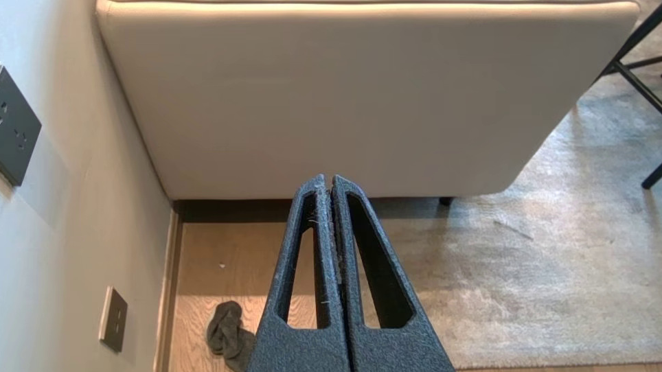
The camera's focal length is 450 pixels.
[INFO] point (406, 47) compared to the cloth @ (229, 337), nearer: Point (406, 47).
